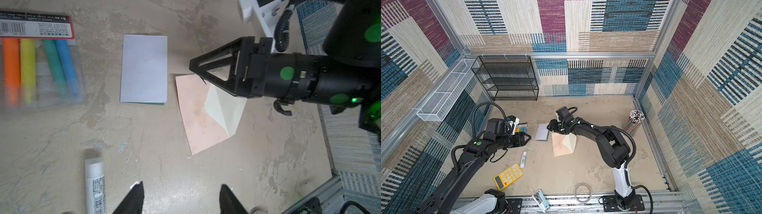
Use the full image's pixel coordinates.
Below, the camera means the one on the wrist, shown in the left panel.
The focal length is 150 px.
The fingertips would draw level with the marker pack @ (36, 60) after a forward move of 16 cm.
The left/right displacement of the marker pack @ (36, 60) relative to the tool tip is 20 cm to the left.
